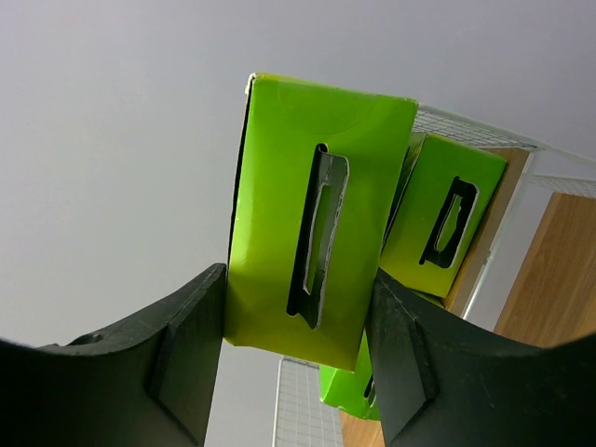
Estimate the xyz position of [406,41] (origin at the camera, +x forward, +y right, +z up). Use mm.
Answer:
(441, 134, 219)

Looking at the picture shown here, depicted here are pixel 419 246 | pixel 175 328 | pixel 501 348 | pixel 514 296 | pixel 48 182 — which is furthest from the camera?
pixel 48 182

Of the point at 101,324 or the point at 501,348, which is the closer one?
the point at 501,348

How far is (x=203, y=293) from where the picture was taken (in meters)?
0.11

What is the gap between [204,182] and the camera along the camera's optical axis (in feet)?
1.55

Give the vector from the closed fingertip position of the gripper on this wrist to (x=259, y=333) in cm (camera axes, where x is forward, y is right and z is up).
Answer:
(-2.3, -1.0, -2.0)

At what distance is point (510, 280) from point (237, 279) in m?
0.42

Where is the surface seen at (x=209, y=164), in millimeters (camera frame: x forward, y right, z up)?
(469, -111, 74)

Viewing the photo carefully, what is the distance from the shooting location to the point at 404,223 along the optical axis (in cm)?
23.0

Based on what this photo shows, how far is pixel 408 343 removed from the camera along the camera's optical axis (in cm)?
8.1

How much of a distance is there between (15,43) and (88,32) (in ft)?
0.29

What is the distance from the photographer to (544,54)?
0.44m

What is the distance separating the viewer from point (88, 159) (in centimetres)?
46.2

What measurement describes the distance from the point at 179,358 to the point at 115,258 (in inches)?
17.54

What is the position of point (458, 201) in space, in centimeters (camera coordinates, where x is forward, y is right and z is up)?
(21.9, 9.7, 1.2)

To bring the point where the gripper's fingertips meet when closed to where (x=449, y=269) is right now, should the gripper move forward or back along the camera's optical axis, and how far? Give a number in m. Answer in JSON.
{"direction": "forward", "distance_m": 0.085}

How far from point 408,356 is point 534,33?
1.662ft

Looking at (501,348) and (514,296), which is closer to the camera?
(501,348)

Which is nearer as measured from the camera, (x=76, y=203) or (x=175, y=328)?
(x=175, y=328)

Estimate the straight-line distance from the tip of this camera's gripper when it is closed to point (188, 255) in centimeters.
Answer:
36.5

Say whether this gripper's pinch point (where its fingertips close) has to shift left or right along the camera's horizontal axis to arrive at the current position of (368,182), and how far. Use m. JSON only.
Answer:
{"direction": "right", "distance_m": 0.025}

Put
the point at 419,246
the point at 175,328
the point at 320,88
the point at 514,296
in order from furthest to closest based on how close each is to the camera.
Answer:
the point at 514,296, the point at 419,246, the point at 320,88, the point at 175,328

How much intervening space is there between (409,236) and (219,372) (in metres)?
0.39

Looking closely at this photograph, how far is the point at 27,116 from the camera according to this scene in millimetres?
452

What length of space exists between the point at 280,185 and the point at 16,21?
1.712 feet

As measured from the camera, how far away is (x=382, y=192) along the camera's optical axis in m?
0.11

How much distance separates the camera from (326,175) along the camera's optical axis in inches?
4.47
